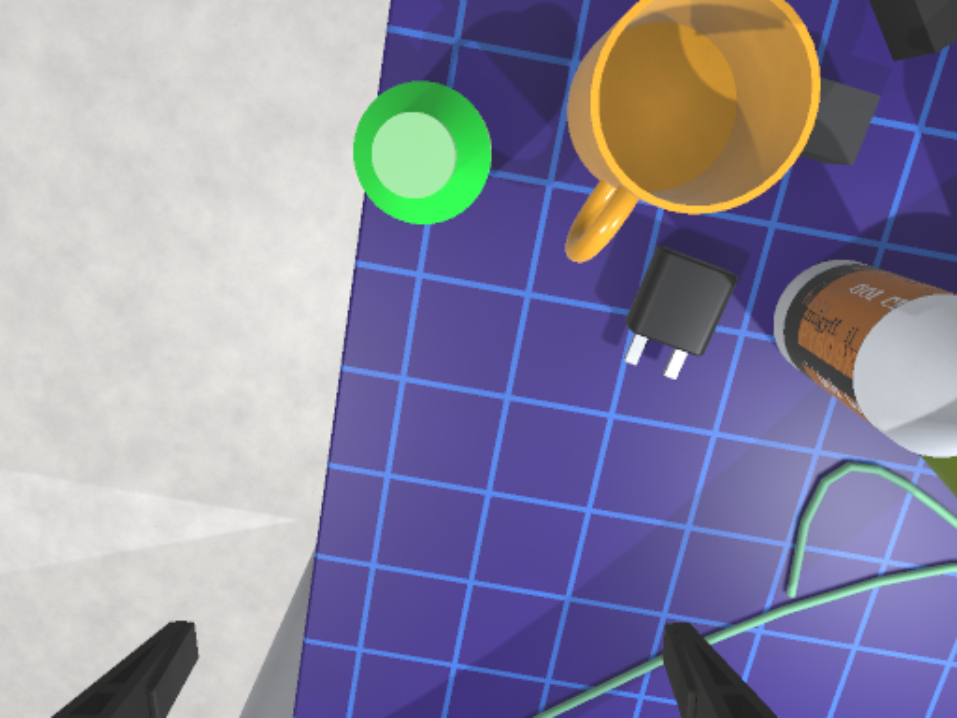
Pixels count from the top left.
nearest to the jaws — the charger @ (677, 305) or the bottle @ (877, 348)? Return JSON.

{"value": "bottle"}

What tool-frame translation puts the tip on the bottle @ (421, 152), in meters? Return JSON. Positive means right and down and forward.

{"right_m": -0.014, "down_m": -0.073, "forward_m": 0.177}

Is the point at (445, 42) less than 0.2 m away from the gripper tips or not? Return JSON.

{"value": false}

